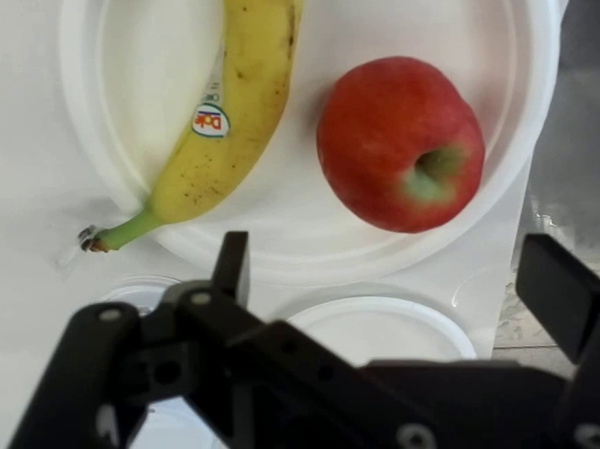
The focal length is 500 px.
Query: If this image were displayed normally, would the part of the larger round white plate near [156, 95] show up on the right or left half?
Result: left
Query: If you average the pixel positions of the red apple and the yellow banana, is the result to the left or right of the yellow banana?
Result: right
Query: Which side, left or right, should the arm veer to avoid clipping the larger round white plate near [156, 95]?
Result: right
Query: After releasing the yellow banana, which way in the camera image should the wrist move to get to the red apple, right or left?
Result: right
